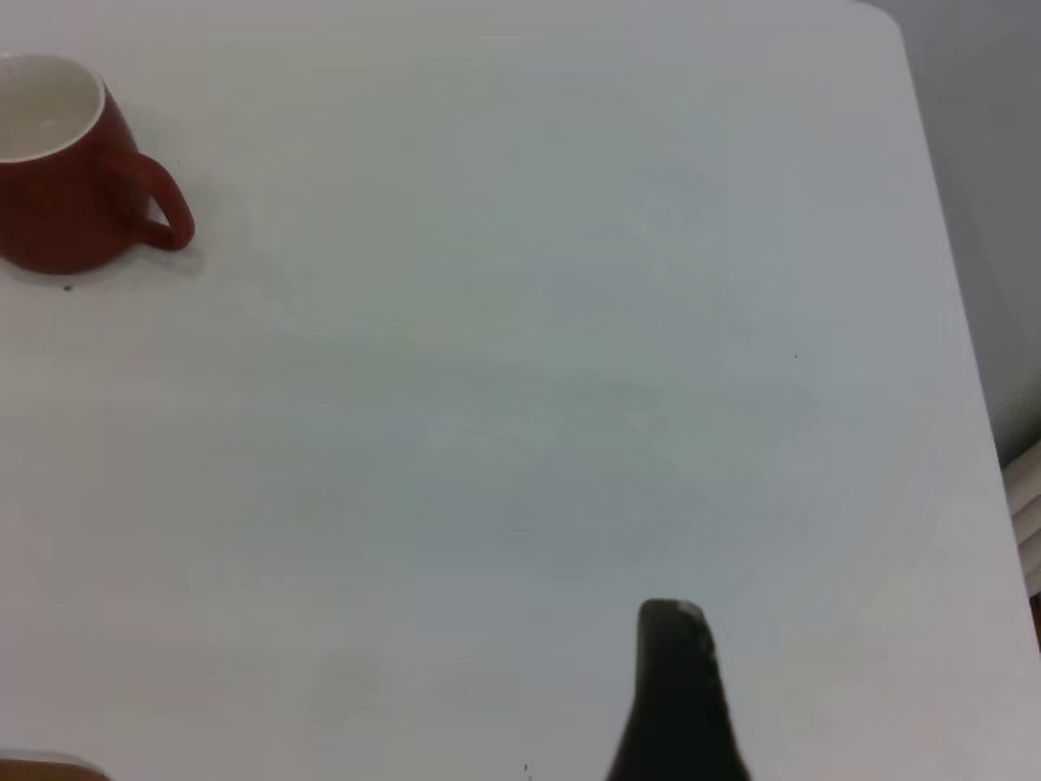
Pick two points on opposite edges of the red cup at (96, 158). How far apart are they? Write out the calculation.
Physical size: about 10.2 cm
Endpoints: (96, 75), (96, 266)
Apparent size = 266 - 75 = 191 px
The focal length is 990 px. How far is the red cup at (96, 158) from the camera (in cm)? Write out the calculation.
Depth = focal length * physical size / apparent size = 990 * 10.2 / 191 = 52.9 cm
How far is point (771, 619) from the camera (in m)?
0.491
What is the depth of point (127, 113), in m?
0.614
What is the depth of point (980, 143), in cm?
79.5
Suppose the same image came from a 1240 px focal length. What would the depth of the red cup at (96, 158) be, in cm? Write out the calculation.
Depth = focal length * physical size / apparent size = 1240 * 10.2 / 191 = 66.2 cm
